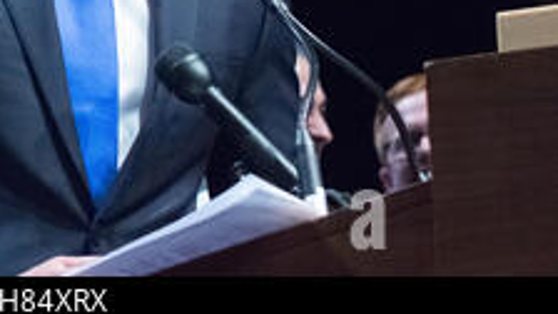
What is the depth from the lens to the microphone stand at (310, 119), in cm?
247.2
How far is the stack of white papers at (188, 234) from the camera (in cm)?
224.6
